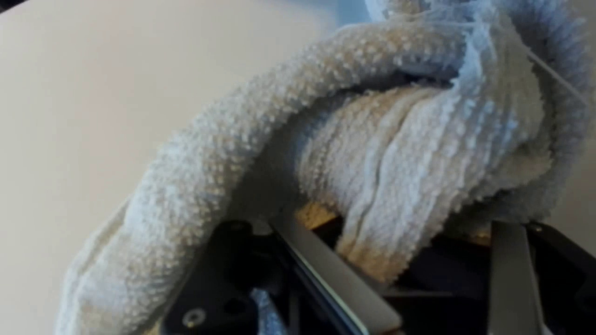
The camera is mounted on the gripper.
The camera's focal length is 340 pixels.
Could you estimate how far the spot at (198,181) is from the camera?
Approximately 3.7 inches.
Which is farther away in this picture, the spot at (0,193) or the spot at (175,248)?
The spot at (0,193).
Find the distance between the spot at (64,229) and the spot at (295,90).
Approximately 6.3 inches.
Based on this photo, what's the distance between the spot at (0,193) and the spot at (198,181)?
Approximately 7.0 inches.
